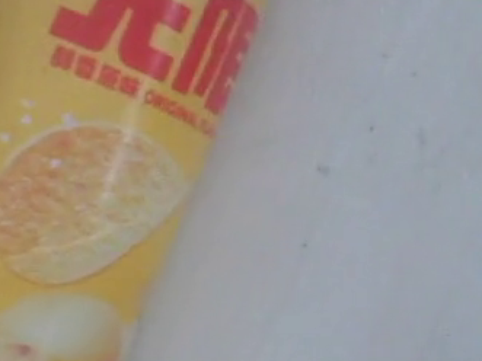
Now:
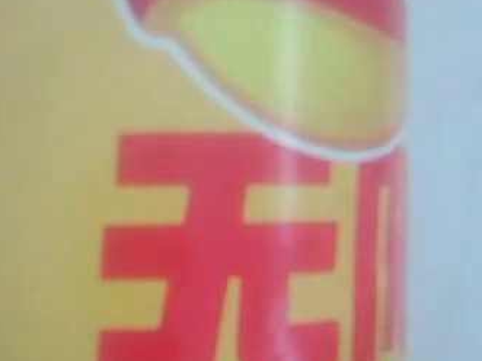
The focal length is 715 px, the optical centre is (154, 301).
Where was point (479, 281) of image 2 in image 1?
out of view
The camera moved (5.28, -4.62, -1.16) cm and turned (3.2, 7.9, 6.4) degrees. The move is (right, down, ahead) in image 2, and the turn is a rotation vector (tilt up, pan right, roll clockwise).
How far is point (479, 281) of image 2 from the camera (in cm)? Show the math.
Same point in image 1: out of view, so can't triangulate
Depth by eye ~ 23.5 cm
